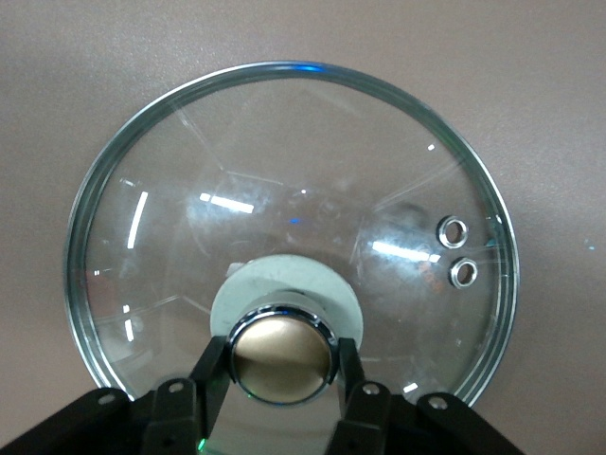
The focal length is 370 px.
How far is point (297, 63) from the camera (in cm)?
17.4
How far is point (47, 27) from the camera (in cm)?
17.2
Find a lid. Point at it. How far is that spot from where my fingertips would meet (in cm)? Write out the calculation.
Where the fingertips would meet: at (282, 370), depth ~ 16.4 cm
Lid: at (314, 161), depth ~ 18.3 cm
Forward = object depth - fingertip depth = 18.3 - 16.4 = 1.9 cm
Right of the fingertips ~ 1.5 cm
Down from the fingertips ~ -9.7 cm
Distance = sqrt(forward**2 + right**2 + down**2) = sqrt(1.9**2 + 1.5**2 + (-9.7)**2) = 10.0 cm
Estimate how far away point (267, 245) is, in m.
0.193
